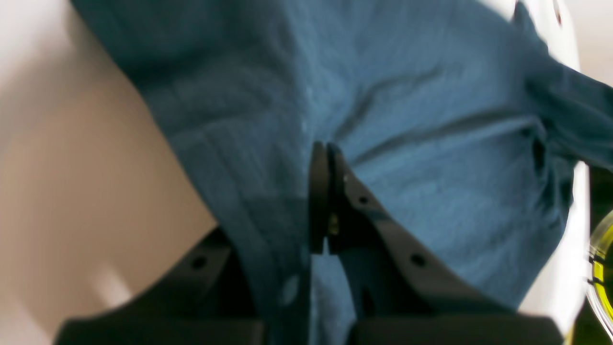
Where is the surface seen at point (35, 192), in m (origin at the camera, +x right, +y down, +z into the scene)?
(-0.093, 0.006, 0.086)

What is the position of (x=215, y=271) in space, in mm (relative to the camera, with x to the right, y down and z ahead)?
(-23, 23, 61)

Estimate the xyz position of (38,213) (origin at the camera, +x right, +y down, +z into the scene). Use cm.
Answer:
(-9.2, 1.3, 8.6)

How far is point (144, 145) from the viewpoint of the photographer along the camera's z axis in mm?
105

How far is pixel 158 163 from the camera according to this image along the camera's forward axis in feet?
0.354

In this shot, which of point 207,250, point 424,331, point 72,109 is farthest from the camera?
point 72,109

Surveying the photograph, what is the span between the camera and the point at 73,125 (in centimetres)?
9.4

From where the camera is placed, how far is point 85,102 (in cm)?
9.6

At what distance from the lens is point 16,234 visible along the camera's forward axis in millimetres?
82

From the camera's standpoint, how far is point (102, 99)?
0.099m

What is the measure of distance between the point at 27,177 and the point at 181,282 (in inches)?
2.95

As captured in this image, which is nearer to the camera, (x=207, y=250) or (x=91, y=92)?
(x=207, y=250)

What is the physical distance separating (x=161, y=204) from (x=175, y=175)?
0.013 meters

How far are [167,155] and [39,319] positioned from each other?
6.8 cm

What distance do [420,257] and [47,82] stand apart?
13.5 centimetres

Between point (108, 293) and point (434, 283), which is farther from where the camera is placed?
point (108, 293)

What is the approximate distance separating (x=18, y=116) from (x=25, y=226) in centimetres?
3.7

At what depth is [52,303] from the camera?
0.285 feet

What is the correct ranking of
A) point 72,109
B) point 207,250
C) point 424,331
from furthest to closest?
point 72,109 → point 207,250 → point 424,331

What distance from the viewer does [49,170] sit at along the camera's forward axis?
3.51 inches

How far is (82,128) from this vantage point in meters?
0.095

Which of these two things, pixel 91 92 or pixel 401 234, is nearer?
pixel 401 234
